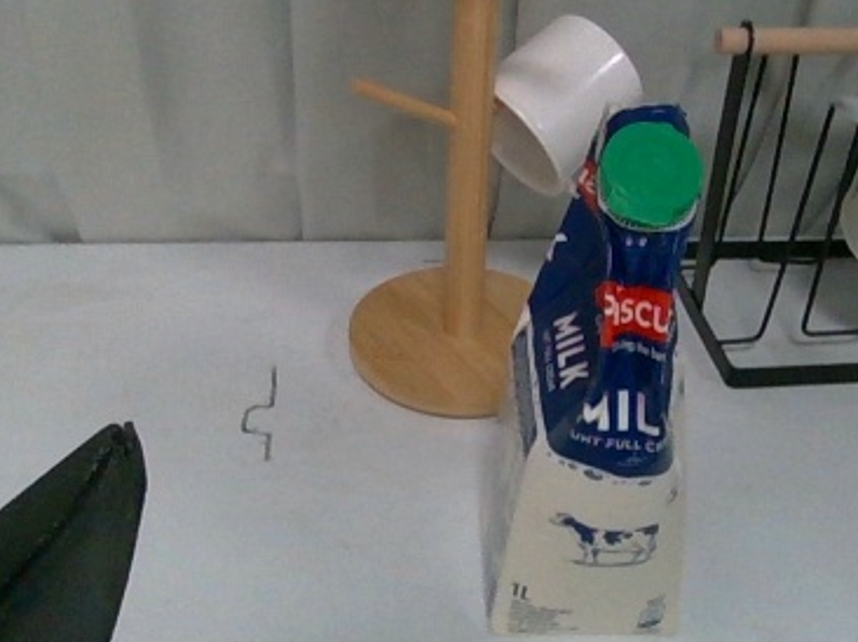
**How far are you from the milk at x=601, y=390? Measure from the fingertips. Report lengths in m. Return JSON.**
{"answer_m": 0.195}

